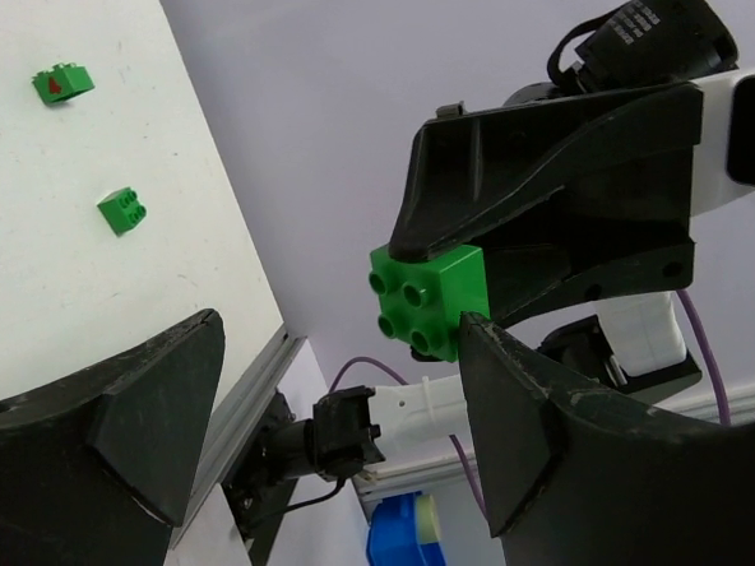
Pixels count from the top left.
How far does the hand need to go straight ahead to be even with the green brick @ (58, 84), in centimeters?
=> 29.3 centimeters
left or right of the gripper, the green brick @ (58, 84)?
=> left
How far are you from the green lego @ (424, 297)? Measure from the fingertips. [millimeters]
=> 26 millimeters
